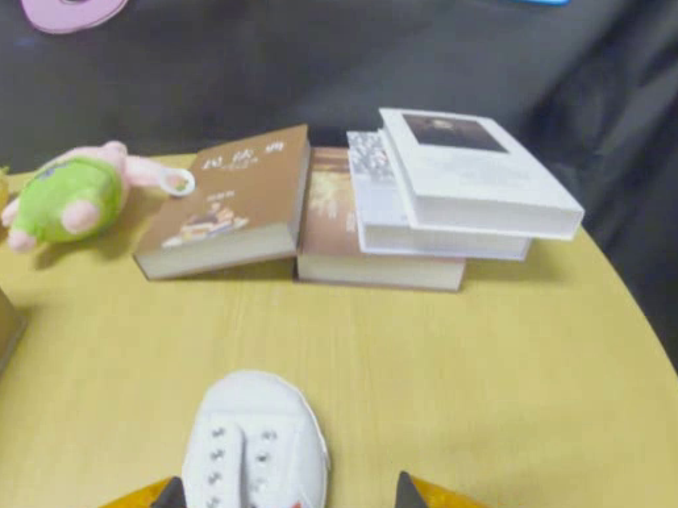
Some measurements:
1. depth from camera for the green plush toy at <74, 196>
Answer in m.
Around 0.401m
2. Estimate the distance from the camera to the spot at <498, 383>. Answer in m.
Around 0.324m
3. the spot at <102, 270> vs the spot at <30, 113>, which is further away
The spot at <30, 113>
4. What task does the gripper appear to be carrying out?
Reaching for the white rounded object
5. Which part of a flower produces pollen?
The anther, part of the stamen
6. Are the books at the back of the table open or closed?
Closed
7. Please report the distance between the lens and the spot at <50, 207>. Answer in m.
Around 0.394m
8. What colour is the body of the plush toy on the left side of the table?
The plush toy's body is bright green.
